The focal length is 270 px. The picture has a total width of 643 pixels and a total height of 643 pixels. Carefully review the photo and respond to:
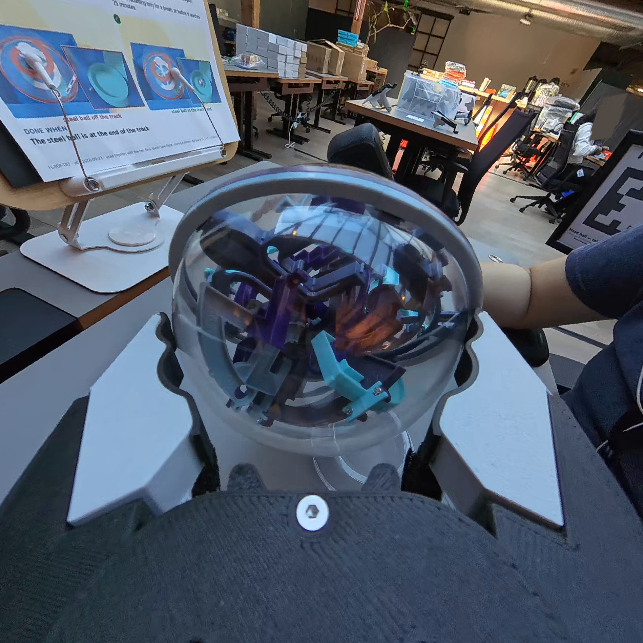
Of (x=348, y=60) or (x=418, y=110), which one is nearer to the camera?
(x=418, y=110)

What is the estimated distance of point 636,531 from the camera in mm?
51

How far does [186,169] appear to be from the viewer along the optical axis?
35.3 centimetres

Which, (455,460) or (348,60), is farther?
(348,60)

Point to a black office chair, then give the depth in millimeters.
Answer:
[361, 152], 227 millimeters

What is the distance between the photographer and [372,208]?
98 mm

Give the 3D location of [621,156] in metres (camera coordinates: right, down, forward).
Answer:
(0.777, -0.427, 0.714)

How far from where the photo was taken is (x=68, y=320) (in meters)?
0.307

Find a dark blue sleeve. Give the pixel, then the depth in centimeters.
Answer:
(608, 275), 34.0 centimeters

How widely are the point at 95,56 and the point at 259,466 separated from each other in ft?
1.344

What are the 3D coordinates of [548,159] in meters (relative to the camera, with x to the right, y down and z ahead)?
(3.812, -2.716, 4.631)

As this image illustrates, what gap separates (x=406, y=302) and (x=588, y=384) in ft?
1.294

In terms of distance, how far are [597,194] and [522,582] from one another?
1110 mm

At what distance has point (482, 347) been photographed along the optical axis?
0.096 metres

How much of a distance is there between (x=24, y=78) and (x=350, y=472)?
0.425 meters

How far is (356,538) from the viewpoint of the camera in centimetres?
4.7

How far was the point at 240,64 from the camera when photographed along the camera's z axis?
7.462ft

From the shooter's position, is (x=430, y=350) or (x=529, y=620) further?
(x=430, y=350)

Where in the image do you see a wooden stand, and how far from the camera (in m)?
(44, 196), 0.240 m

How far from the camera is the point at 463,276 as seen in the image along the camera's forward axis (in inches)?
4.37

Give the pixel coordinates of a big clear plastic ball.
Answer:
(323,307)
